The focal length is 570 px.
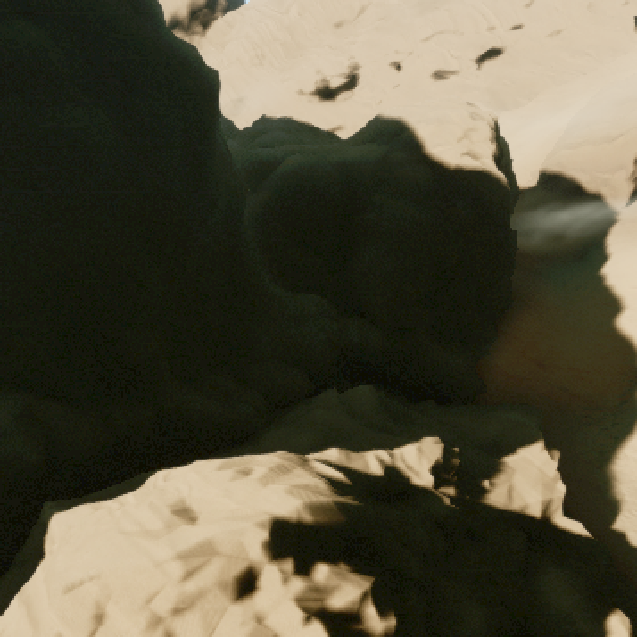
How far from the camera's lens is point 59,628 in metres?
8.55

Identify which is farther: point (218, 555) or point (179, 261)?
point (179, 261)

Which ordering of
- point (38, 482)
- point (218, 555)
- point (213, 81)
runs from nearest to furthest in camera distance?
point (218, 555), point (38, 482), point (213, 81)

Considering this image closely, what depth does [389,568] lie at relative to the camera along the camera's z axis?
36.7 feet

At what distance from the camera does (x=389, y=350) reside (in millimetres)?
28152

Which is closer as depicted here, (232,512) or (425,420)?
(232,512)

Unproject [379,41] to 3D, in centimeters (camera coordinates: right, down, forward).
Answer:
(673, -2986, 6779)

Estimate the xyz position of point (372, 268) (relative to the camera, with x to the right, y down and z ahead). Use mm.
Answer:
(2735, -2337, 29638)

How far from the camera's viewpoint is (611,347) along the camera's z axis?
90.9 ft

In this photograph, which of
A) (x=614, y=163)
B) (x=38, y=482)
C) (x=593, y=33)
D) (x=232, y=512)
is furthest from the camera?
(x=593, y=33)

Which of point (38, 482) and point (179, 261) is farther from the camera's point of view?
point (179, 261)

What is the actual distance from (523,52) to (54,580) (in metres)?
66.7

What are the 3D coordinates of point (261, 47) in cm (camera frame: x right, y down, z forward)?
(-686, -3203, 7416)

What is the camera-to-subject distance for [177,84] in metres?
22.6

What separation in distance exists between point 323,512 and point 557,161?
3858 centimetres

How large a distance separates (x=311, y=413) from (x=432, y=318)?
11411 mm

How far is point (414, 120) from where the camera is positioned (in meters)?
33.8

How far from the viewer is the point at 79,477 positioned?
16.6 metres

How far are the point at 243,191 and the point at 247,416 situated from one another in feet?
34.1

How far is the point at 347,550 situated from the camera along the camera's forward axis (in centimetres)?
1052

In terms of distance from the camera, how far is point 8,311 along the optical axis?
18080 mm

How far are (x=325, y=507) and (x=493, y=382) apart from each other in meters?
18.9

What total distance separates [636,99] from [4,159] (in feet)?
130
